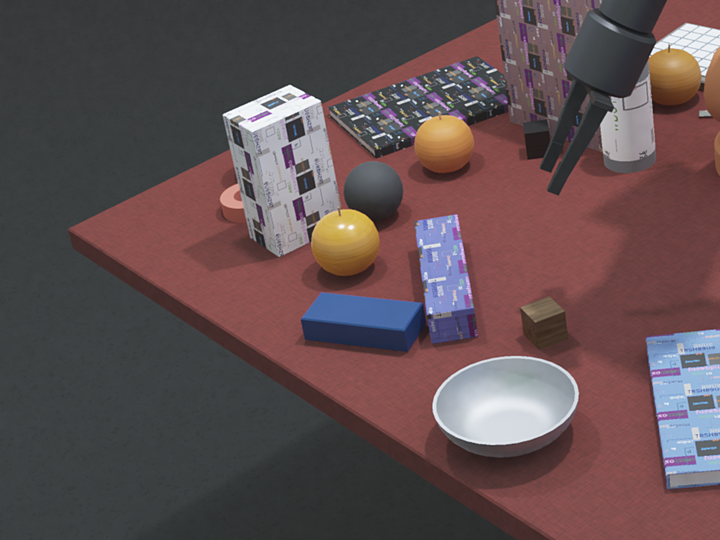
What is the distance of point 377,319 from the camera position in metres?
1.659

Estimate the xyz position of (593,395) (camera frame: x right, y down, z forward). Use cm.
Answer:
(21.3, 11.5, 154.3)

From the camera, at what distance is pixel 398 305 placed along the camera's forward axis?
5.489 ft

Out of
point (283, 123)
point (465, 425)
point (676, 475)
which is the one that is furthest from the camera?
point (283, 123)

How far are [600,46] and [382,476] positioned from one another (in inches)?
47.09

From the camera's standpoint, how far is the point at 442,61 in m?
2.202

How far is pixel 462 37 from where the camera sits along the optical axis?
7.395 feet

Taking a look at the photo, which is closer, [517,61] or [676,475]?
[676,475]

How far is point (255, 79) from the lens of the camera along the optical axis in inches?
152.69

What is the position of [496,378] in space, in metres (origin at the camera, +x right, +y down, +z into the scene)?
(0.126, 0.100, 1.554)

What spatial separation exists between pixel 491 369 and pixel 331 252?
27.1cm

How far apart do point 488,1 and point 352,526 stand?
1.889 metres

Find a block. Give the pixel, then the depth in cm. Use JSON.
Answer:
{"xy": [536, 138], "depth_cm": 192.5}

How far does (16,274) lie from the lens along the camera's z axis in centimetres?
328.7

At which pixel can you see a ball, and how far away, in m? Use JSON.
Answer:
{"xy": [373, 190], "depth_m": 1.834}

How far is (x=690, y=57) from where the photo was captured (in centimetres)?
196.8

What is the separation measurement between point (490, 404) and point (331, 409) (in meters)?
0.165

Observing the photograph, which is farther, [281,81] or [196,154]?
[281,81]

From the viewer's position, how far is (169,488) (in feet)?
8.650
